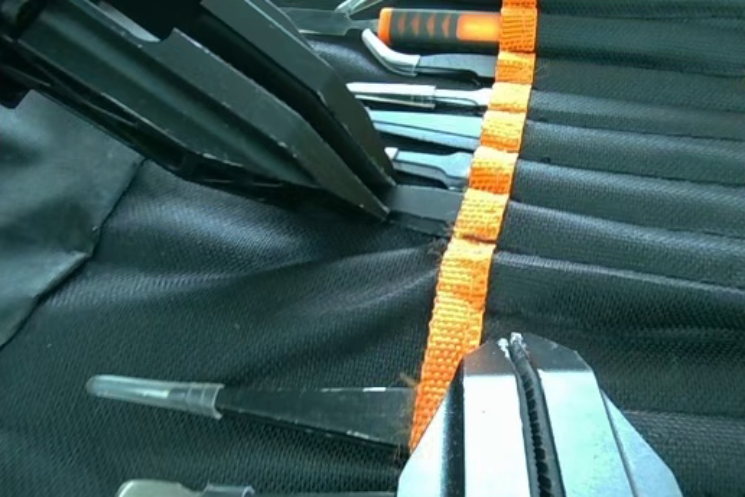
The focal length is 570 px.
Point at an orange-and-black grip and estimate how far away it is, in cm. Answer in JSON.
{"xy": [445, 31], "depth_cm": 15.5}
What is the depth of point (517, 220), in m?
0.129
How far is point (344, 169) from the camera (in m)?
0.114
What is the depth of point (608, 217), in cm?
13.3
